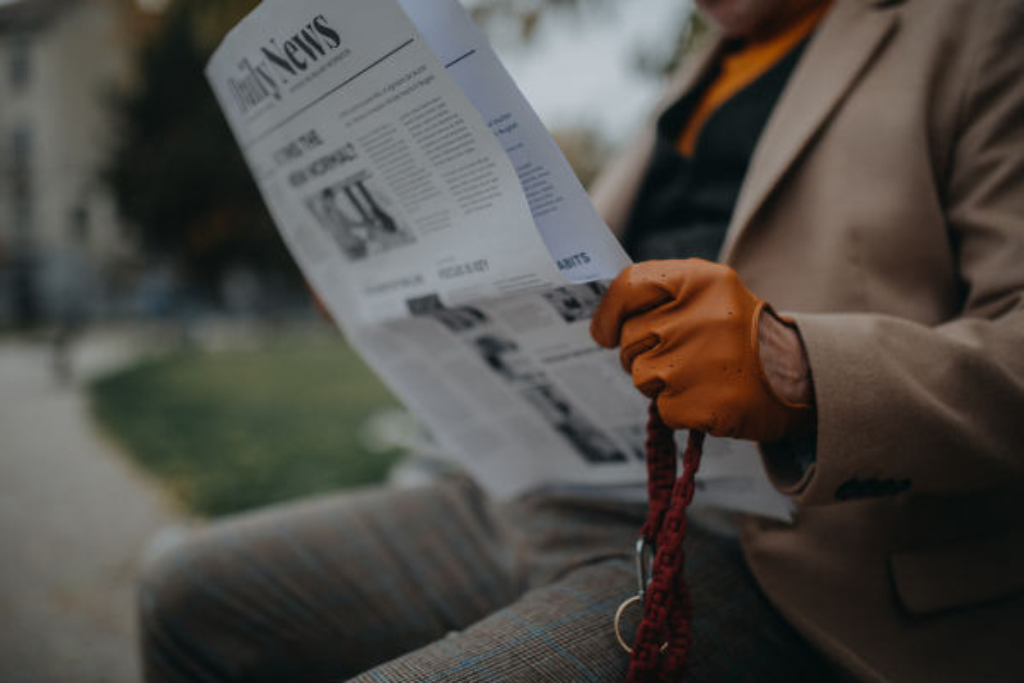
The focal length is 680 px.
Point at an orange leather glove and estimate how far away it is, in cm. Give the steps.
Pixel: (697, 349)
Opposite edges: (620, 274), (785, 434)
Apparent span = √((785 - 620)² + (434 - 274)²) = 230 px
Physical span ≈ 11.9 cm
Distance = focal length · physical span / apparent span = 680 · 11.9 / 230 = 35.2 cm
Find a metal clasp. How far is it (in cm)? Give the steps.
Pixel: (640, 586)
Opposite edges: (623, 649), (649, 542)
Apparent span = √((649 - 623)² + (649 - 542)²) = 110 px
Physical span ≈ 6.6 cm
Distance = focal length · physical span / apparent span = 680 · 6.6 / 110 = 40.8 cm
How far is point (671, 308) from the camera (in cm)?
35.4
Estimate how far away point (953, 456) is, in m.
0.375
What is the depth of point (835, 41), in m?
0.482
